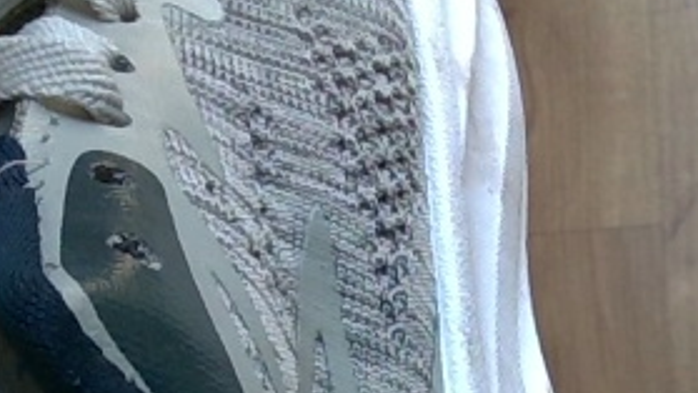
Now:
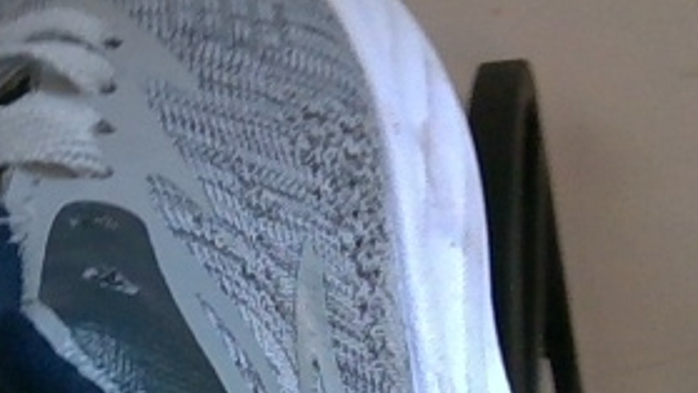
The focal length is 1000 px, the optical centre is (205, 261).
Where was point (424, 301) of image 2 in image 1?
moved
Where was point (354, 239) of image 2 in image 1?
moved
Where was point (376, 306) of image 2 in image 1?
moved
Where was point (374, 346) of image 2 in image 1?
moved
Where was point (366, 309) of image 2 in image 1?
moved
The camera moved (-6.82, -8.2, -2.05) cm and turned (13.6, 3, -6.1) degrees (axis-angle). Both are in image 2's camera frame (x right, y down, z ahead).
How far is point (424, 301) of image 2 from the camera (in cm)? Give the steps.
Same point in image 1: it moved, so can't triangulate
Estimated depth ≈ 14.0 cm
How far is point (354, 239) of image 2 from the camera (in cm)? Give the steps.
Same point in image 1: it moved, so can't triangulate
Estimated depth ≈ 13.8 cm
